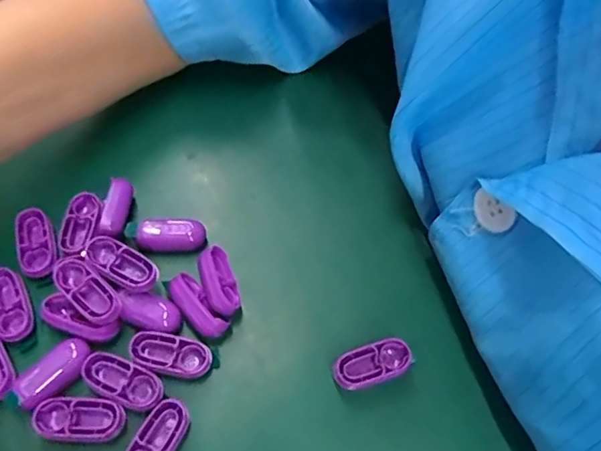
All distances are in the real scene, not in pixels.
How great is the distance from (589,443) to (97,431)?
17.5 centimetres

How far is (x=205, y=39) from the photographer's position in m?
0.27

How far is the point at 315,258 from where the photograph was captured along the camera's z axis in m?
0.30

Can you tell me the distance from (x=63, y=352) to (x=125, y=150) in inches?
4.94

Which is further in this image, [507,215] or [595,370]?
[507,215]

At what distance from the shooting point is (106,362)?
21.6 cm

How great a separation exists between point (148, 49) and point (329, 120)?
0.353 ft

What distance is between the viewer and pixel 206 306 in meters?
0.23

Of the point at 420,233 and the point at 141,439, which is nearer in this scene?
the point at 141,439

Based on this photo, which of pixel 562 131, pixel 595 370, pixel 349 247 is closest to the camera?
pixel 595 370

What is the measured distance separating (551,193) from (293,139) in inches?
6.68

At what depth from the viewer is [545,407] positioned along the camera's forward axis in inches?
7.03

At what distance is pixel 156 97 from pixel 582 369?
0.822ft

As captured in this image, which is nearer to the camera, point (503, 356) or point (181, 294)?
point (503, 356)

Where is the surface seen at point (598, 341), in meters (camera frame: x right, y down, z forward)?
(0.087, 0.034, 0.151)

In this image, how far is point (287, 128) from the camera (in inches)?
12.21

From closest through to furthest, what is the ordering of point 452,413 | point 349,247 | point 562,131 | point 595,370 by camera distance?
point 595,370
point 562,131
point 452,413
point 349,247

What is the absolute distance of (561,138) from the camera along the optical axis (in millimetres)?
186

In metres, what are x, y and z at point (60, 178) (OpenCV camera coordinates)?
(-0.130, -0.026, 0.280)

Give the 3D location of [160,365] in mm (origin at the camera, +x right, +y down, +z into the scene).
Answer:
(-58, 58, 212)

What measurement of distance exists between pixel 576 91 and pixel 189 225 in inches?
6.71

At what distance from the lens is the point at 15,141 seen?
0.732 feet

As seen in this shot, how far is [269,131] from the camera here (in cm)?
31.1
